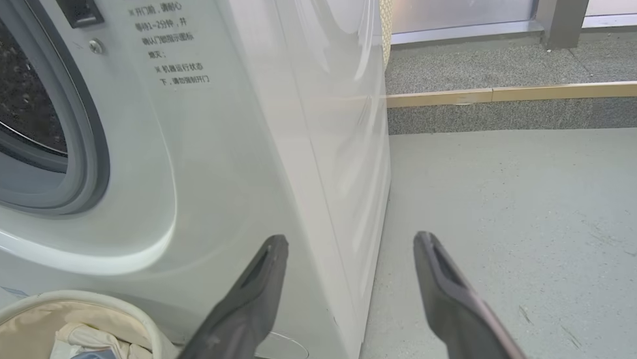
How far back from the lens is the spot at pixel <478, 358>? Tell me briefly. 2.4 inches from the camera.
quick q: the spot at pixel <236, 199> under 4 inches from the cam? no
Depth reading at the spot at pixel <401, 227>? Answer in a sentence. The spot at pixel <401, 227> sits about 24.6 inches away.
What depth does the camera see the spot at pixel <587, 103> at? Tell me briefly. About 27.5 inches.
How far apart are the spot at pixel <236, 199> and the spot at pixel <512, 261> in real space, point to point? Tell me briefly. Somewhere around 19.6 inches.
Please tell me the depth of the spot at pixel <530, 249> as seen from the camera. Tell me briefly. Around 20.6 inches.
